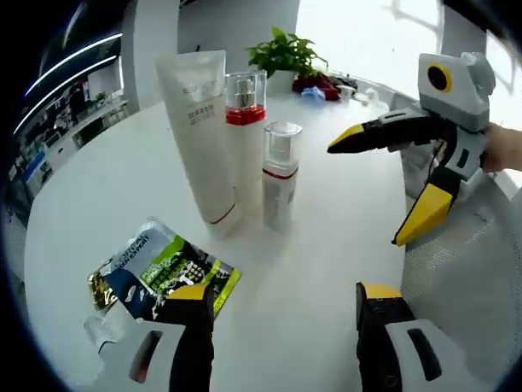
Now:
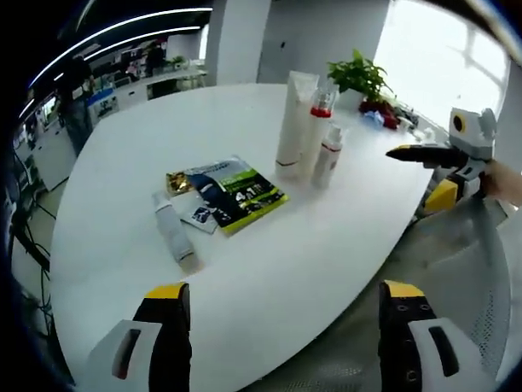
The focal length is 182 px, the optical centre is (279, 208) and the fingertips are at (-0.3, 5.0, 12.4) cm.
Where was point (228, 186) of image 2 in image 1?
[154, 283]
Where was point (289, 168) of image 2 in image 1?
[225, 219]
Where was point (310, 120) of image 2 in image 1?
[233, 133]
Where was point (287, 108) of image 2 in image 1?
[177, 132]
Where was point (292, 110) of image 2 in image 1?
[187, 133]
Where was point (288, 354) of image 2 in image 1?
out of view
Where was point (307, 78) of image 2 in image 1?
[202, 62]
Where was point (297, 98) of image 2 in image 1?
[190, 108]
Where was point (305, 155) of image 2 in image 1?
[242, 187]
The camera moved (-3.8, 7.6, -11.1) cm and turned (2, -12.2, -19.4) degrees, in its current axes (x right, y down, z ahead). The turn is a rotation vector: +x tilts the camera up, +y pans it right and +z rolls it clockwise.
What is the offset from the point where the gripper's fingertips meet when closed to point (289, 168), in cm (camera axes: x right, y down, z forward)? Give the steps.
In image 1: (225, 219)
Lens distortion: small
With the camera's turn undone = (225, 219) rotated by (-2, 12.2, 19.4) degrees = (263, 213)
Shift in y = 213 − 168 = 45 px
Pixels from centre = 213 − 208 = 5 px
Depth = (focal length × move down − pixels from centre × move ahead) ÷ shift = (182 × 7.6 − 5 × (-11.1)) ÷ 45 = (1383.2 − (-55.5)) ÷ 45 = 1438.7 ÷ 45 = 32.0 cm
Right of the camera = (x − centre x) × depth ÷ focal length = (289 − 279) × 32.0 ÷ 182 = 1.8 cm
Down from the camera = (y − centre y) × depth ÷ focal length = (168 − 208) × 32.0 ÷ 182 = -7.0 cm
From the fingertips = (right, down, depth) − fingertips = (1.8, -7.0, 32.0) − (-0.3, 5.0, 12.4) = (2.1, -12.0, 19.6) cm
Would the fingertips close on that exact spot? no
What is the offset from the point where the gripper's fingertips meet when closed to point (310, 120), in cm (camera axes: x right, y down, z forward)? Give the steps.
In image 1: (233, 133)
Lens distortion: too large to triangulate
Depth ≈ 26.7 cm
Right of the camera ≈ 5.1 cm
Down from the camera ≈ -14.1 cm
From the fingertips = (right, down, depth) − fingertips = (5.1, -14.1, 26.7) − (-0.3, 5.0, 12.4) = (5.4, -19.1, 14.3) cm
Would the fingertips close on that exact spot? no
